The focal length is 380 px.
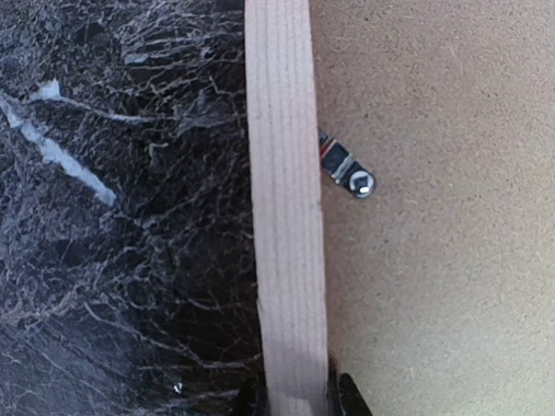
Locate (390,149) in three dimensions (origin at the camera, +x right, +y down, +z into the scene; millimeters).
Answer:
(30, -15, 96)

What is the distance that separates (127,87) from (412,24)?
0.084m

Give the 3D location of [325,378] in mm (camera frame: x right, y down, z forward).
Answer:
(12, 42, 86)

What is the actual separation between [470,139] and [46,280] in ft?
0.443

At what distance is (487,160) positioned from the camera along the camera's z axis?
0.316ft

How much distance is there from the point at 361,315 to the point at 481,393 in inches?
2.23

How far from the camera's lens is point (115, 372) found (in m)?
0.106

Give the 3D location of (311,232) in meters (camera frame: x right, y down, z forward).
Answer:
(0.008, 0.006, 0.087)

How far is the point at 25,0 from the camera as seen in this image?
0.311 ft

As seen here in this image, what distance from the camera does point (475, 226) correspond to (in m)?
0.098

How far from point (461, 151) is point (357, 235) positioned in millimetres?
38

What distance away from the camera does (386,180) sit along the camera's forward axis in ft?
0.316

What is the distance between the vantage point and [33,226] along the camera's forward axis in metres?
0.101

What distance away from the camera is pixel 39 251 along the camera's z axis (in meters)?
0.102

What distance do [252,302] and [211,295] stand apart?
0.012 meters

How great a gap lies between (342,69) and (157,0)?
0.195 ft

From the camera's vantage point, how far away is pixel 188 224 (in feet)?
0.338

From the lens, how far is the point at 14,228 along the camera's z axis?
10.1 centimetres
